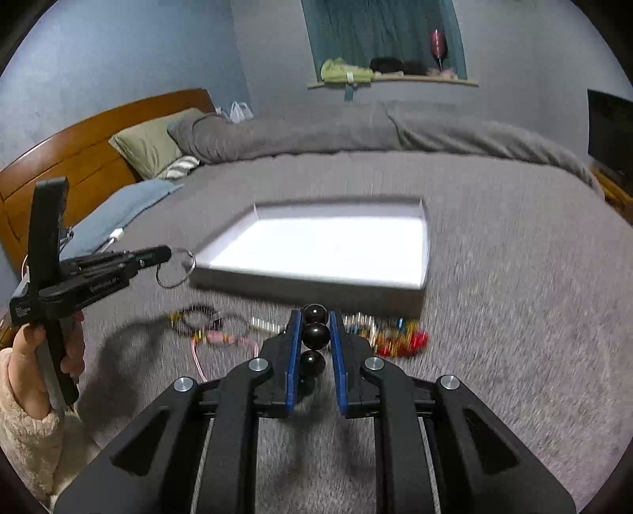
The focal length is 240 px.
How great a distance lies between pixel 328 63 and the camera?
1.816 m

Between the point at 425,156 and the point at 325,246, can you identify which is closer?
the point at 325,246

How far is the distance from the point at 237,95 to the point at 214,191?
1.949m

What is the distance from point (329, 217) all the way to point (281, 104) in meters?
2.334

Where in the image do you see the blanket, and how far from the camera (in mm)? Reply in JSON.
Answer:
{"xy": [514, 316], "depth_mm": 159}

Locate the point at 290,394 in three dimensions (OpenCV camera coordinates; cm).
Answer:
(-0.7, 4.0, 6.3)

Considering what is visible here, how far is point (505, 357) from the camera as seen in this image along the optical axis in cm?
13.2

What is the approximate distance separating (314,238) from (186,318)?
202 mm

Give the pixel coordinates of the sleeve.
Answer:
(28, 443)

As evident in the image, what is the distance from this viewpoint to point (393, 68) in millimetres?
1654

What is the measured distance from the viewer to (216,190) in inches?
26.52

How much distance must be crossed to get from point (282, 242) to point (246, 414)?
1.017 ft

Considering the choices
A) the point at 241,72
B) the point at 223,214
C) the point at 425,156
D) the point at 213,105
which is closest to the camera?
the point at 223,214

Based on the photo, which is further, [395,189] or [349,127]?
[349,127]

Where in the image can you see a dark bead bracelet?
[315,335]

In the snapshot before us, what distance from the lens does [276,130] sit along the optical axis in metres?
0.893

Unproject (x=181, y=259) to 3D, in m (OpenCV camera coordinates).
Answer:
(-0.226, 0.001, 0.374)

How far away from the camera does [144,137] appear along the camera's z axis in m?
0.938

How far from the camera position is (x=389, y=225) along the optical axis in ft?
1.069

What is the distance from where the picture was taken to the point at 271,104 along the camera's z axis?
7.026ft
